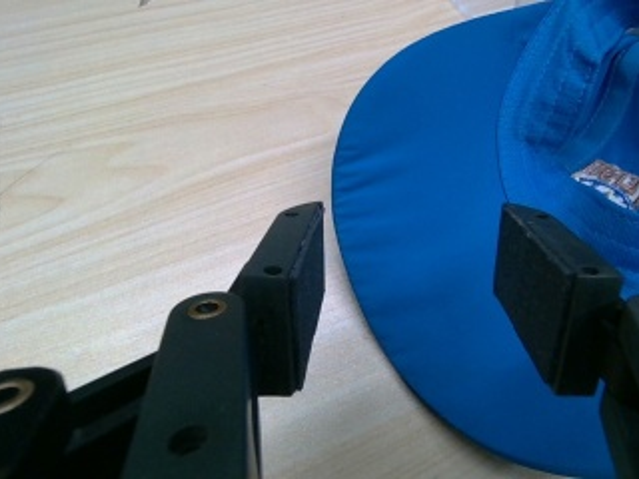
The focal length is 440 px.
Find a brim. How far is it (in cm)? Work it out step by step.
Location: (420, 196)
Endpoints: (431, 37), (488, 448)
Apparent span = √((488 − 431)² + (448 − 37)²) = 415 px
Actual span ≈ 14.2 cm
Depth = focal length × actual span ÷ apparent span = 440 × 14.2 ÷ 415 = 15.1 cm
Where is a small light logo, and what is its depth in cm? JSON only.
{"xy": [626, 188], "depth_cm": 16.8}
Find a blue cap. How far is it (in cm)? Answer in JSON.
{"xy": [602, 112], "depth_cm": 18.6}
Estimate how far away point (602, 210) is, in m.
0.150
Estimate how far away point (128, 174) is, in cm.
18.3
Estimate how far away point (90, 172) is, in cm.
18.3
